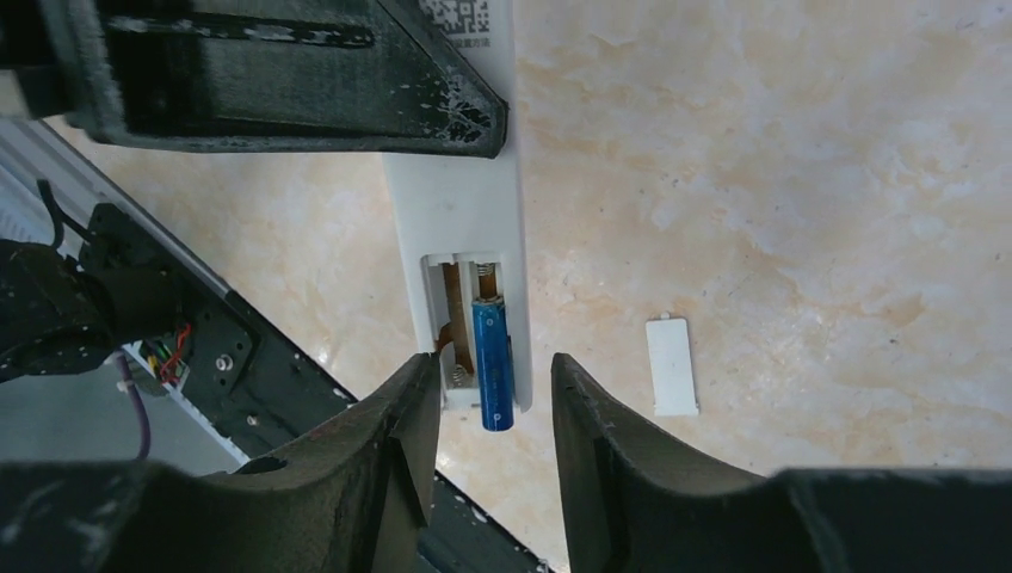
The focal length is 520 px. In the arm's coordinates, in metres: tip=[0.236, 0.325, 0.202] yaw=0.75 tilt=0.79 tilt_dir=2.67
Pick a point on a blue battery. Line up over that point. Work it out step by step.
Blue battery: pixel (493, 373)
Where the gripper would land: (502, 353)
Offset right in the image ≈ -0.003 m
Offset up in the image ≈ -0.006 m
Image right, in the arm's axes = (cos(yaw), sin(yaw)) = (cos(0.75), sin(0.75)) = (0.732, 0.682)
Image up, in the arm's axes = (-sin(yaw), cos(yaw)) = (-0.682, 0.732)
Move = offset right · image right + offset up · image up = -0.003 · (0.732, 0.682) + (-0.006) · (-0.682, 0.732) = (0.002, -0.006) m
Target = tip + move = (0.236, 0.325) + (0.002, -0.006) = (0.238, 0.319) m
Length of the move = √(0.002² + (-0.006)²) = 0.006 m
Lined up already (within 0.02 m)? 0.006 < 0.02, so yes
